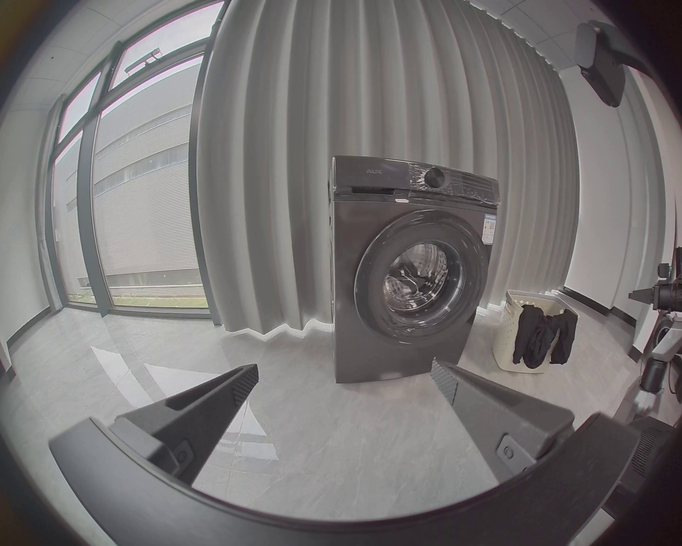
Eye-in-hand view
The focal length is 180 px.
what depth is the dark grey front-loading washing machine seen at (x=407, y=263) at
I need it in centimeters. Roughly 64.2 cm from the viewpoint.
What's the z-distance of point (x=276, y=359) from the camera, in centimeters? Roughly 86.0 cm.
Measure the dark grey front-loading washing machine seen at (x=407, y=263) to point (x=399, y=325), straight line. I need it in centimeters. Just about 22.4 cm.
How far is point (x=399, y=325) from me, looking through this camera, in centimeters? It's roughly 61.8 cm from the lens.
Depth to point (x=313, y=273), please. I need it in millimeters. 1005 mm from the camera.
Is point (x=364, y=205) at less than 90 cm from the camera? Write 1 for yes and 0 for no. 1
